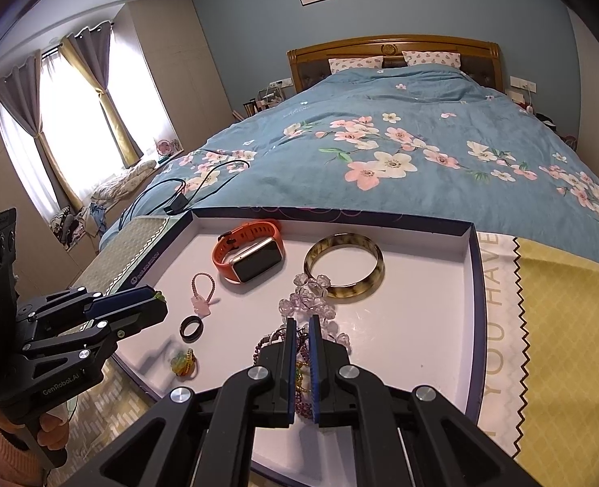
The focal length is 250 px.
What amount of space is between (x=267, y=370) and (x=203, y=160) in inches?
40.08

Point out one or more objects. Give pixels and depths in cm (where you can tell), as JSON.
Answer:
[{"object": "small pink looped charm", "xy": [202, 293], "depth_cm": 21.2}, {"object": "plain black ring", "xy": [190, 328]}]

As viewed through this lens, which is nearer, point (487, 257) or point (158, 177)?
point (487, 257)

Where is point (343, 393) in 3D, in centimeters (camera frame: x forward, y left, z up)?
(7.0, -1.4, -4.9)

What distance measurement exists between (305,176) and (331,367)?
409mm

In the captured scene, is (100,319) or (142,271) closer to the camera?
(100,319)

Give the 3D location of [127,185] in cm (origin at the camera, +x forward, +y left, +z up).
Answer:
(172.2, 147.7, 53.6)

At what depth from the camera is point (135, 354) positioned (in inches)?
6.91

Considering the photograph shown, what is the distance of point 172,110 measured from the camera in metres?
1.951

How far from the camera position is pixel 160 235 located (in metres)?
0.330

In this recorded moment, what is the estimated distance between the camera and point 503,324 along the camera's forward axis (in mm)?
118

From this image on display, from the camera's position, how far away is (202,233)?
29.2 cm

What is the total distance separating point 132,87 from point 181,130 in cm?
78.8

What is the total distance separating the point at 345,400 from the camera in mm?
67

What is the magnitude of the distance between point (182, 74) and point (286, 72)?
3.527 ft

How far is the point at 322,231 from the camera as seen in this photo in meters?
0.219

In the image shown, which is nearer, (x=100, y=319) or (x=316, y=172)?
(x=100, y=319)

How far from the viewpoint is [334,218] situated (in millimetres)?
209
